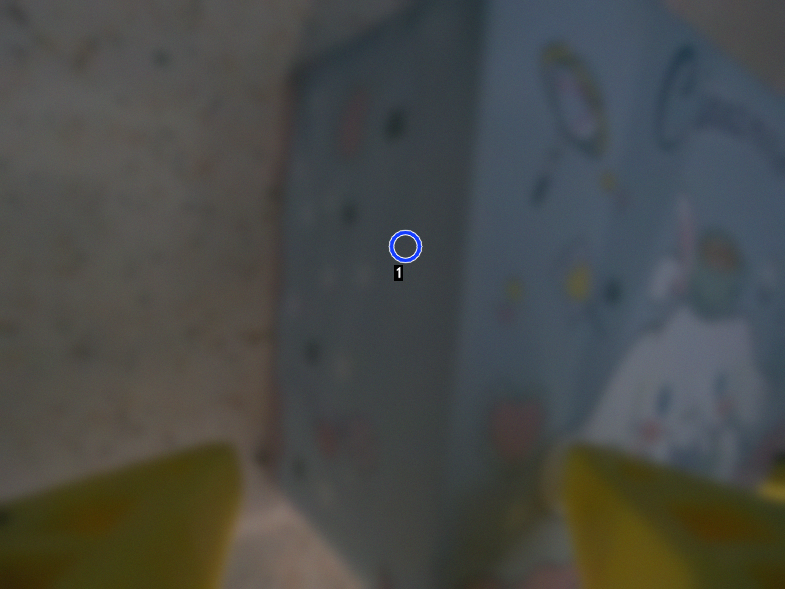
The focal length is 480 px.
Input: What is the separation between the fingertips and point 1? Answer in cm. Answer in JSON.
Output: {"value_cm": 4.4}
